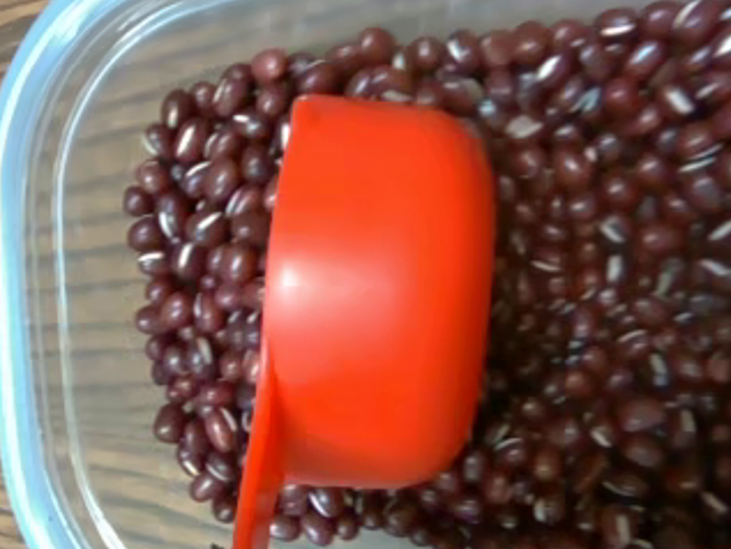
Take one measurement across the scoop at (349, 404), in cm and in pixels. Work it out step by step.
Actual size ≈ 3.1 cm
Opposite edges: (257, 394), (470, 419)
Apparent size = √((470 - 257)² + (419 - 394)²) = 214 px
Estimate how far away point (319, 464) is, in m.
0.106
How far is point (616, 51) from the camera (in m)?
0.117
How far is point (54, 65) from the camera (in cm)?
11.4
